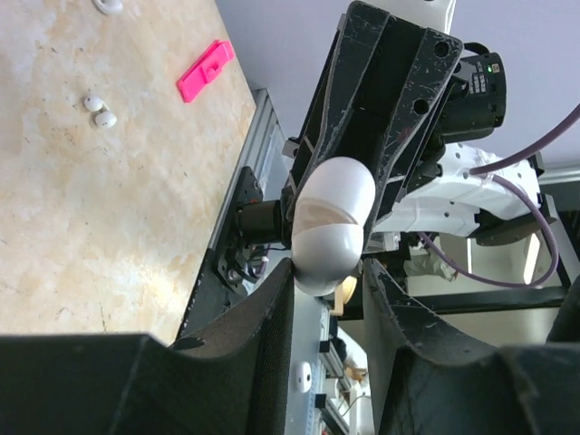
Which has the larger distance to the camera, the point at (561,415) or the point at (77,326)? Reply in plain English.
When the point at (561,415) and the point at (77,326) are compared by camera distance, the farther is the point at (77,326).
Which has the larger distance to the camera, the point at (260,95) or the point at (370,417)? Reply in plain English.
When the point at (260,95) and the point at (370,417) are compared by camera distance, the farther is the point at (370,417).
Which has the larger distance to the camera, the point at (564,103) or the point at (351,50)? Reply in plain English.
When the point at (564,103) and the point at (351,50) are compared by camera distance, the farther is the point at (564,103).
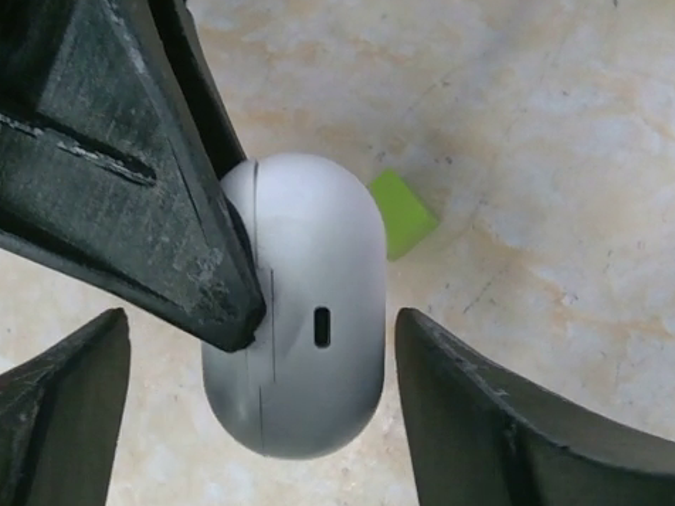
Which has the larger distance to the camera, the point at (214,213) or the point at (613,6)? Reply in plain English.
When the point at (214,213) and the point at (613,6) are compared by camera distance, the farther is the point at (613,6).
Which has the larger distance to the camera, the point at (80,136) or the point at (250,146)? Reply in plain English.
When the point at (80,136) and the point at (250,146) are compared by camera distance, the farther is the point at (250,146).
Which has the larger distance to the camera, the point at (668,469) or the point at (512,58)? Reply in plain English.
When the point at (668,469) and the point at (512,58) are compared by camera distance, the farther is the point at (512,58).
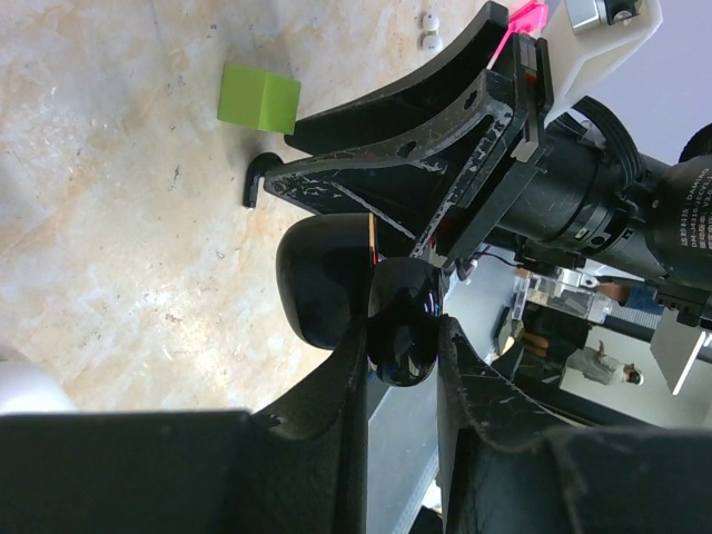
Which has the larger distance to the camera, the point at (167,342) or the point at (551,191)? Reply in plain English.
When the point at (167,342) and the point at (551,191) are compared by camera distance, the farther is the point at (167,342).
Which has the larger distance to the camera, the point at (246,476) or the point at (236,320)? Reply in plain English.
When the point at (246,476) and the point at (236,320) are compared by camera distance, the farther is the point at (236,320).
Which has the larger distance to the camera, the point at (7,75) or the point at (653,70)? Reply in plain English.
When the point at (7,75) and the point at (653,70) are compared by camera distance, the farther is the point at (653,70).
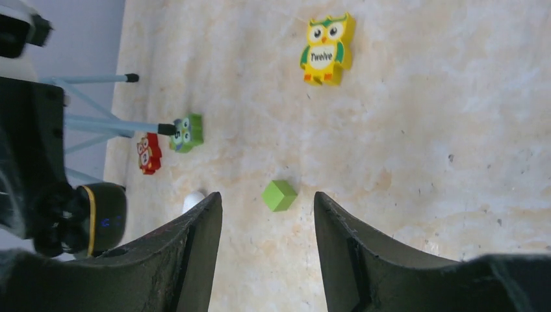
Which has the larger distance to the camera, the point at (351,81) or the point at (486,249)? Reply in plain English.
When the point at (351,81) and the point at (486,249) are compared by camera distance, the farther is the point at (351,81).
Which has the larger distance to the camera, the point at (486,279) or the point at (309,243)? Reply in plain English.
When the point at (486,279) and the point at (309,243) are compared by camera distance, the farther is the point at (309,243).
